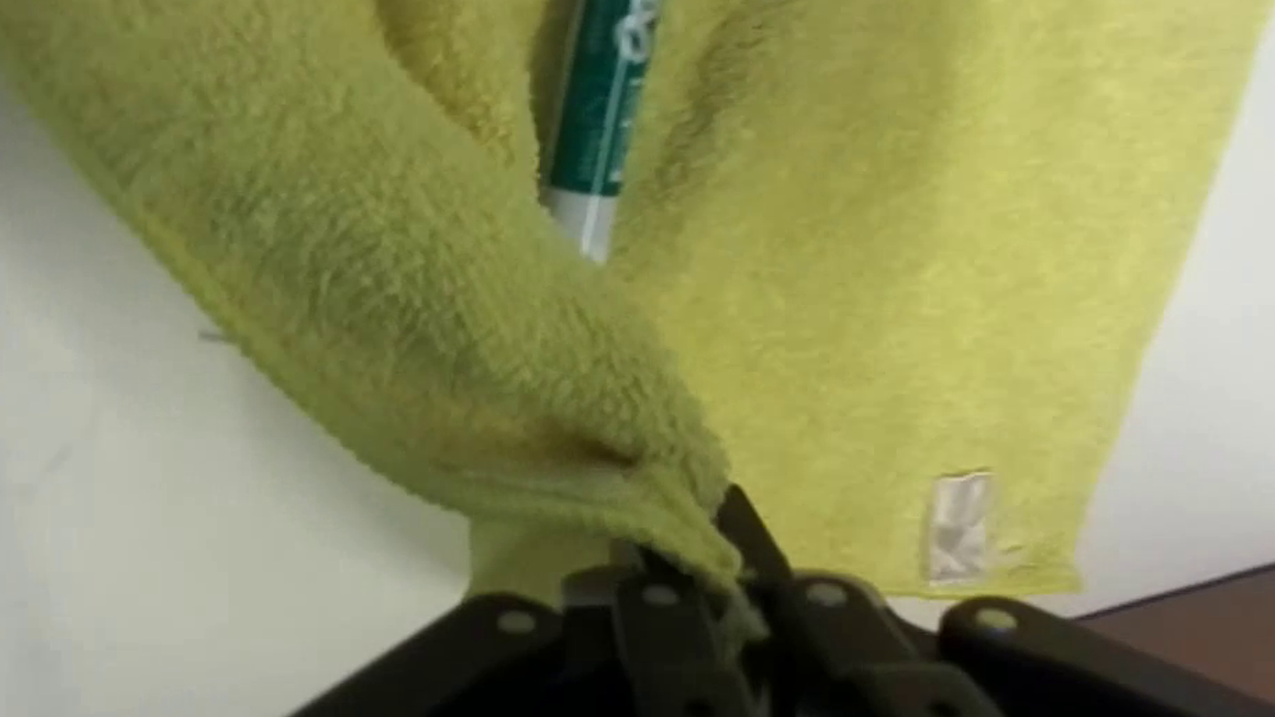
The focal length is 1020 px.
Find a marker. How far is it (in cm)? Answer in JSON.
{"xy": [603, 20], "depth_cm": 21.7}
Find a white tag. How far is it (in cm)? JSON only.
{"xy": [962, 504], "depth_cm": 30.8}
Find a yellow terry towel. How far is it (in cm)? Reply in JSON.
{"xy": [944, 87], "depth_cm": 25.0}
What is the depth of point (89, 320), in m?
0.226
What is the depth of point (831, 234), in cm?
26.0
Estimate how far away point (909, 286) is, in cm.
27.1
